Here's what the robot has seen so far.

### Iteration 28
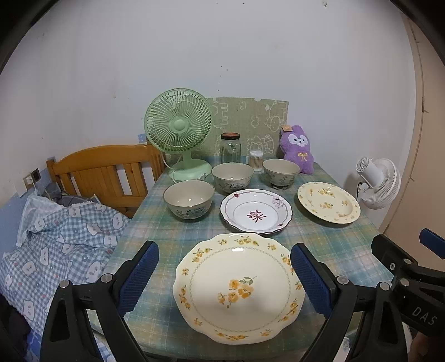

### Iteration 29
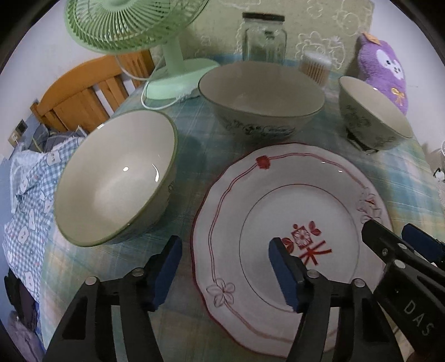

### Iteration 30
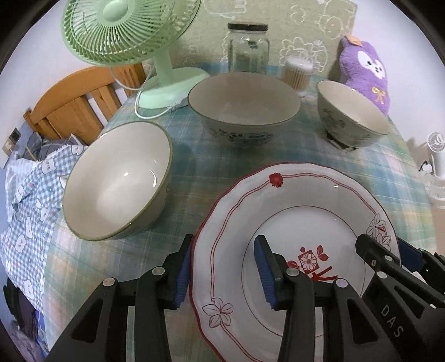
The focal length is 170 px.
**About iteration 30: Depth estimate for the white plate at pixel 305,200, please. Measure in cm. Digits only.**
13.8

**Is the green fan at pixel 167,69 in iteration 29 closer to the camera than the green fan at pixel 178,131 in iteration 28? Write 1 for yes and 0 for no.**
1

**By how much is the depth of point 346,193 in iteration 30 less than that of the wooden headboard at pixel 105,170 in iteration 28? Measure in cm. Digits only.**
63.5

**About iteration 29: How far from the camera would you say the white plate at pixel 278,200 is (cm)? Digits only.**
14.6

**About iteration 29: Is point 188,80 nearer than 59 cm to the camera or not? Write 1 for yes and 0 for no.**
1

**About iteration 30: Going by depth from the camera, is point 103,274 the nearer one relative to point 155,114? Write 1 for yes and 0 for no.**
1

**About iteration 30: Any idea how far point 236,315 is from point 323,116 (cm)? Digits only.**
24.2

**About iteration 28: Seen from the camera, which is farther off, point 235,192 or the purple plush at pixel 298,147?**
purple plush at pixel 298,147

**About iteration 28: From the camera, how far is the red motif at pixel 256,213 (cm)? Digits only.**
43.1

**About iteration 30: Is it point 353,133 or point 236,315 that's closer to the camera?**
point 236,315

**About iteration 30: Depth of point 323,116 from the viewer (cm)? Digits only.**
18.5

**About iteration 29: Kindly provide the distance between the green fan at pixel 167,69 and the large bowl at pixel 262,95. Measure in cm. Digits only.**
23.4

